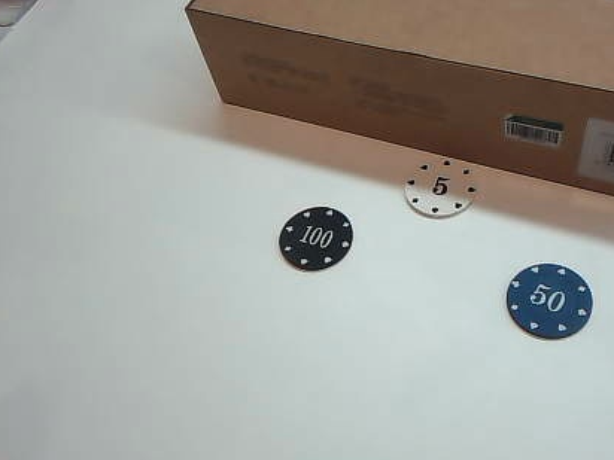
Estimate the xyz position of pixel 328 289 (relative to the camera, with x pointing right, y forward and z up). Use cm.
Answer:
(1.1, 33.2, -2.9)

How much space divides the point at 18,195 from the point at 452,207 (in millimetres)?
249

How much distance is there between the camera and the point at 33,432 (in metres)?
0.321

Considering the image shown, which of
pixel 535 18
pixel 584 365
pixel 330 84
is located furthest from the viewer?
pixel 330 84

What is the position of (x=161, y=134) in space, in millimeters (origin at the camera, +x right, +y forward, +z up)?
(-86, 418, 57)

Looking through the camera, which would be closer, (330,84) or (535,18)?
(535,18)

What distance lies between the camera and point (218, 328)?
332mm

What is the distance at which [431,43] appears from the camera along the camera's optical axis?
1.057ft

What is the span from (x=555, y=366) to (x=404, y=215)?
0.355 feet

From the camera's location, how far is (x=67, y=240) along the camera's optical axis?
384mm

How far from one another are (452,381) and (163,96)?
26.0 centimetres

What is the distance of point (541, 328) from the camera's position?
29.5cm

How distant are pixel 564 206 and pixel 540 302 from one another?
5.9 centimetres

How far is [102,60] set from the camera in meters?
0.470

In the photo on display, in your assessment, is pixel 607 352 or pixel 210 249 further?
pixel 210 249

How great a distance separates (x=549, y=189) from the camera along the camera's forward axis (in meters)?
0.339

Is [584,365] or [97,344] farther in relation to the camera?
[97,344]

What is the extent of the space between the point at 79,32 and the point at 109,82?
6.4cm

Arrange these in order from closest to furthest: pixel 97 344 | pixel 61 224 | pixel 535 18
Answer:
pixel 535 18 → pixel 97 344 → pixel 61 224

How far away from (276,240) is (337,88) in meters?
0.088

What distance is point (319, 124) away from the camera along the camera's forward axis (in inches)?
15.58

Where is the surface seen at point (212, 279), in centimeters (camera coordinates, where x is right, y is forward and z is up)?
(-4.8, 35.0, -2.5)

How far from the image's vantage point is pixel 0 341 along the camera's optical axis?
0.354 meters
